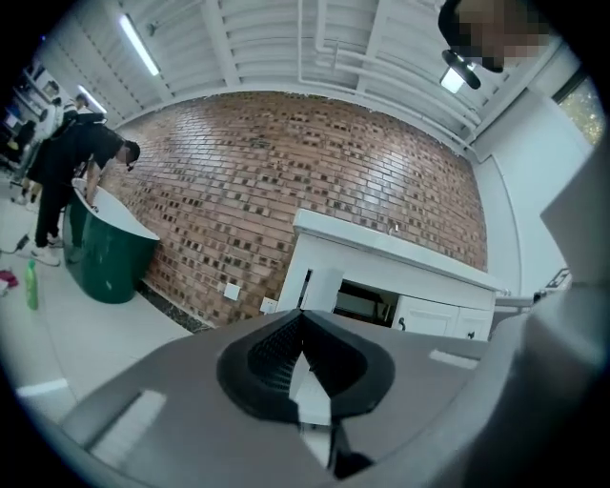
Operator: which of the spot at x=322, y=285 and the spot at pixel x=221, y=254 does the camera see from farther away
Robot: spot at pixel x=221, y=254
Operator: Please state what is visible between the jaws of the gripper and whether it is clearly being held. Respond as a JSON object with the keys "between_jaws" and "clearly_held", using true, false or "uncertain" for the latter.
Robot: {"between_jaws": "a pale, whitish shape", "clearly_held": "uncertain"}
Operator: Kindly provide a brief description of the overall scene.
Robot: The photograph shows an indoor space with a brick wall, a white ceiling with pipes and lights, and a low white cabinet. On the left, a person in dark clothing bends over a green tub with a white interior, and a green bottle stands on the floor nearby. The gripper occupies the foreground, and part of another person with a blurred face appears at the upper right.
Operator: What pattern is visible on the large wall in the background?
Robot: Brickwork with scattered darker bricks
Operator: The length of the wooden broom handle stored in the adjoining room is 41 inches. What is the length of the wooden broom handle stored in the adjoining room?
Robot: 41 inches
